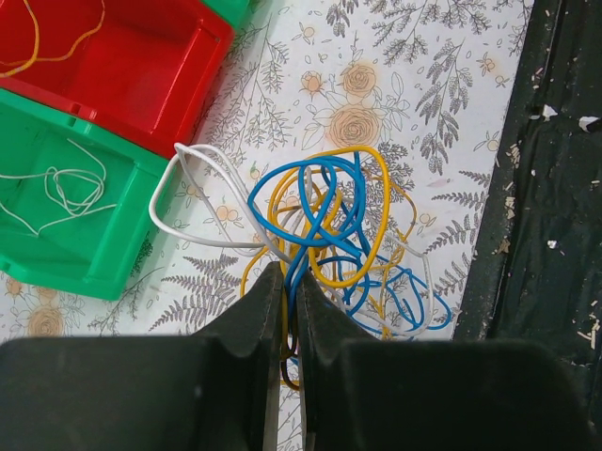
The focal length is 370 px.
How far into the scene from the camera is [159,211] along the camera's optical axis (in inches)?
12.76

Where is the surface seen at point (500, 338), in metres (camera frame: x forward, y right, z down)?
(0.256, 0.145, 0.077)

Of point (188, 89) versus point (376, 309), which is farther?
point (188, 89)

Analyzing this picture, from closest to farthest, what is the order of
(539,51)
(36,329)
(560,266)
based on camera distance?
1. (560,266)
2. (539,51)
3. (36,329)

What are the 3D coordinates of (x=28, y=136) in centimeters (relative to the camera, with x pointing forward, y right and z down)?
(34.0, -24.7, -8.6)

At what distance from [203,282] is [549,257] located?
0.854 feet

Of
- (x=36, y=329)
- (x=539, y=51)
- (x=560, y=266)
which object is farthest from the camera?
(x=36, y=329)

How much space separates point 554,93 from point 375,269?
0.610 ft

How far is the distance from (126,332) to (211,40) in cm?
25.3

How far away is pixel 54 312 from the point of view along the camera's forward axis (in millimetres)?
335

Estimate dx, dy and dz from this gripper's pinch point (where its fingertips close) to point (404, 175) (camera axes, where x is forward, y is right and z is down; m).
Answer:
(0.132, 0.086, -0.059)

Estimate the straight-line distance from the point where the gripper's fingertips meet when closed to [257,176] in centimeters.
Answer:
17.3

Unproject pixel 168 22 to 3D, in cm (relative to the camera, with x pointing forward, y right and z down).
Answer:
(31.3, -10.7, -17.7)

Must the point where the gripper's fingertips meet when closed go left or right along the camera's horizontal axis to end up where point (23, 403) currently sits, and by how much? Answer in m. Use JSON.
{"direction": "left", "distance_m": 0.021}

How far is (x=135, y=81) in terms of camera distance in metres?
0.348

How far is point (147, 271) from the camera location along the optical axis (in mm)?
319

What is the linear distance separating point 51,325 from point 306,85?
0.314 metres

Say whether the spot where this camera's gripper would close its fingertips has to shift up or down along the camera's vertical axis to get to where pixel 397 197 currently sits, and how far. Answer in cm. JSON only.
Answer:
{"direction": "up", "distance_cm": 4.2}

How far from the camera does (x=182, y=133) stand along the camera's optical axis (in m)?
0.293

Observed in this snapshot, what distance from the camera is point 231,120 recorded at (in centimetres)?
32.1

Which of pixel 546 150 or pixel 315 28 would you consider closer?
pixel 546 150

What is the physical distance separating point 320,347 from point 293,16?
328mm

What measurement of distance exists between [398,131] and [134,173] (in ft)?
0.679

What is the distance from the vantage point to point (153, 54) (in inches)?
13.68

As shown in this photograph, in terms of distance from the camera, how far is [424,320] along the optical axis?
0.865ft

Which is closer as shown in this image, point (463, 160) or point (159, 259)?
point (463, 160)

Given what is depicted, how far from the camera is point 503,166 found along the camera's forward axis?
0.269 meters
